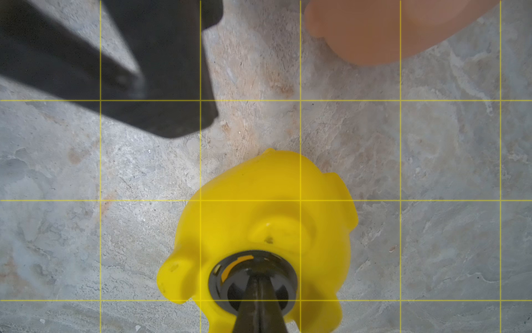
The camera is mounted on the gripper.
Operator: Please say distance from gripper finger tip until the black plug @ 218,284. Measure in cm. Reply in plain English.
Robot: Straight-line range from the fingertips to the black plug @ 218,284: 2.0 centimeters.
